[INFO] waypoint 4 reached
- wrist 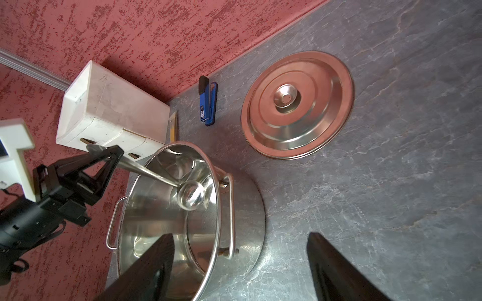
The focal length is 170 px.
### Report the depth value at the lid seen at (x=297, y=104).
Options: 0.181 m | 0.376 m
0.376 m

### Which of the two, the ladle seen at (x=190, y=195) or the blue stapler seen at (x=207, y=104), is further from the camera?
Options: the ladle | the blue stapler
the blue stapler

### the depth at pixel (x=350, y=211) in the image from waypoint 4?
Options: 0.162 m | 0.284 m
0.284 m

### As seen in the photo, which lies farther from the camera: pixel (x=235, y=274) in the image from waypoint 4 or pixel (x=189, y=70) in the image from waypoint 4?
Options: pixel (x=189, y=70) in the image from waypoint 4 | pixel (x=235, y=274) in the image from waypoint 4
pixel (x=189, y=70) in the image from waypoint 4

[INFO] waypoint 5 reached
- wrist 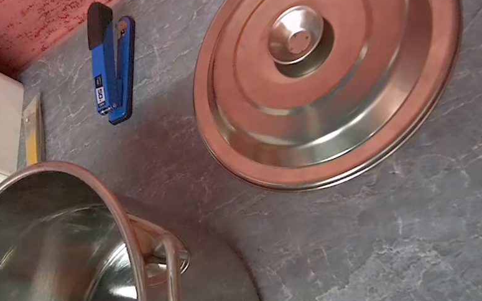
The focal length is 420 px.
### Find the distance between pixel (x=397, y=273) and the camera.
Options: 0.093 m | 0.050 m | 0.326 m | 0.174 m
0.326 m

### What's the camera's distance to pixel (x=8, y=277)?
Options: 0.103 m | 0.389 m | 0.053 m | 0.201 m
0.389 m

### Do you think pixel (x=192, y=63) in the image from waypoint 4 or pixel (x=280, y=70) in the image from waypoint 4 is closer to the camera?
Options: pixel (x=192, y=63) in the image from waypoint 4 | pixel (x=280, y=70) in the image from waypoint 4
pixel (x=280, y=70) in the image from waypoint 4

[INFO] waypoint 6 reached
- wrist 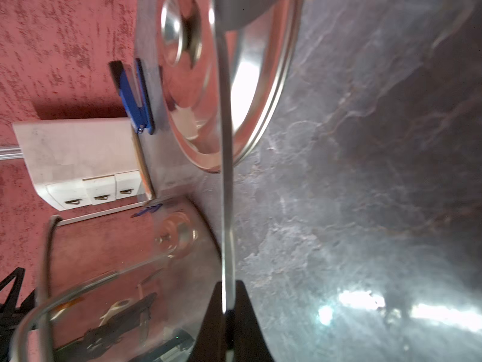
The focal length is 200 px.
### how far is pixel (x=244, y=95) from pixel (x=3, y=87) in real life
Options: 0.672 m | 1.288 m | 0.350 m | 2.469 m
0.672 m

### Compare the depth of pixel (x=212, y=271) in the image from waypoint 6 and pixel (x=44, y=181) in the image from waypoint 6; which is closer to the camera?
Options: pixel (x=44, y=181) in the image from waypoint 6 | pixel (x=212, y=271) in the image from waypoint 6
pixel (x=212, y=271) in the image from waypoint 6

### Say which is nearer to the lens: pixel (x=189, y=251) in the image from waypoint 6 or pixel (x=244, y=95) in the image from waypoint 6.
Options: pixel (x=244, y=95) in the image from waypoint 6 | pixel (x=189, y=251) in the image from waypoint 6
pixel (x=244, y=95) in the image from waypoint 6

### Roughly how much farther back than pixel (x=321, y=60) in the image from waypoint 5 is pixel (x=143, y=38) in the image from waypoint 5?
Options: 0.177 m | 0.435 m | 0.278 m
0.177 m

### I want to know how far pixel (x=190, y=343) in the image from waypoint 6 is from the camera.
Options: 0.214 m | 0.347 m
0.214 m

